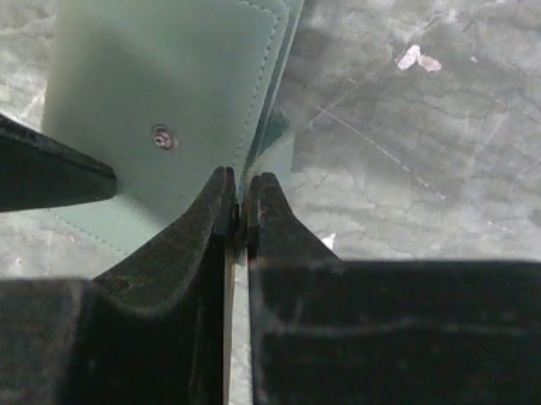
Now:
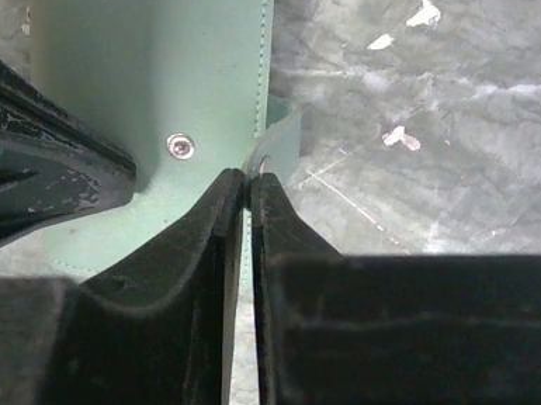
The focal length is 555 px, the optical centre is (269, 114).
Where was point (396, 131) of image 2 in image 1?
[411, 52]
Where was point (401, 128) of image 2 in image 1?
[416, 48]
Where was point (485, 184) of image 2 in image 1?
[527, 108]
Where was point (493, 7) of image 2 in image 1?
out of view
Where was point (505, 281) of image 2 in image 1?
on the gripper
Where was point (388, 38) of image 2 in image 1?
out of view
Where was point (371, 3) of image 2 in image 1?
out of view
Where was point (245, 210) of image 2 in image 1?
on the gripper
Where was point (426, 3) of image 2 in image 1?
out of view
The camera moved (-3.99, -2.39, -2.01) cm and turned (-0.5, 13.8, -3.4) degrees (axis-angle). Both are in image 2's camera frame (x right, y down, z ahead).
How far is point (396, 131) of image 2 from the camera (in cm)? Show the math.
Match in image 1: (411, 52)
Lens distortion: small
Corrected for the turn = (411, 52) rotated by (0.5, -13.8, 3.4) degrees = (278, 53)
Parallax in x = 278 - 396 = -118 px
Pixels from centre = 278 - 269 = 9 px
Depth = (focal length · move right - pixels from centre · move ahead) / parallax = (555 · (-3.99) - 9 · (-2.01)) / (-118) = (-2214.45 - (-18.09)) / (-118) = -2196.36 / (-118) = 18.6 cm
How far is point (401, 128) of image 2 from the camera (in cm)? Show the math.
Match in image 1: (416, 48)
Lens distortion: small
Corrected for the turn = (416, 48) rotated by (0.5, -13.8, 3.4) degrees = (283, 50)
Parallax in x = 283 - 401 = -118 px
Pixels from centre = 283 - 269 = 14 px
Depth = (focal length · move right - pixels from centre · move ahead) / parallax = (555 · (-3.99) - 14 · (-2.01)) / (-118) = (-2214.45 - (-28.14)) / (-118) = -2186.31 / (-118) = 18.5 cm
